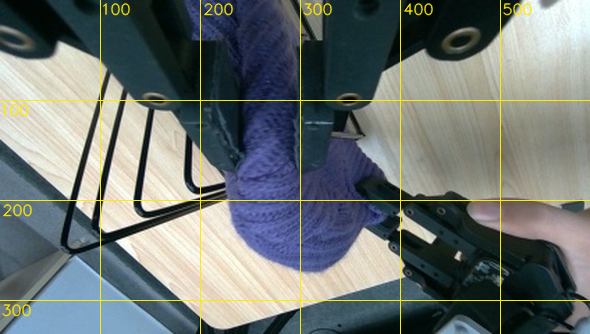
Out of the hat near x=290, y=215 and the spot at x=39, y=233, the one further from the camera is the spot at x=39, y=233.
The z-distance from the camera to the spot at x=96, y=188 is 36.8 cm.
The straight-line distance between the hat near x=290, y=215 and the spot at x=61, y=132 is 33.5 cm.
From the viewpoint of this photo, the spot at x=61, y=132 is 33.0 cm away.
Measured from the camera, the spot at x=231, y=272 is 42.8 cm away.
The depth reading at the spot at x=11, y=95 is 31.1 cm.
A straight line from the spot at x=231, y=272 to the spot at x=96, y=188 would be 20.5 cm long.
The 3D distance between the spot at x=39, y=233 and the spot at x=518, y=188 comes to 161.7 cm.
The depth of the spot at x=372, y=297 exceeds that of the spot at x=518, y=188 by 103.6 cm.
